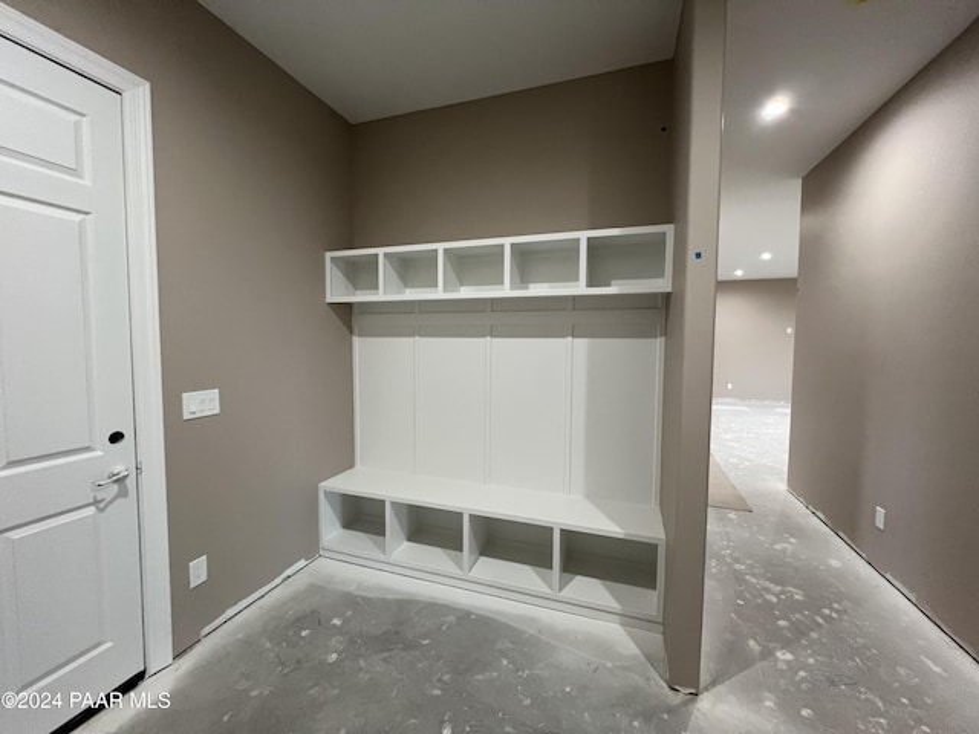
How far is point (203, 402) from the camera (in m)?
1.858
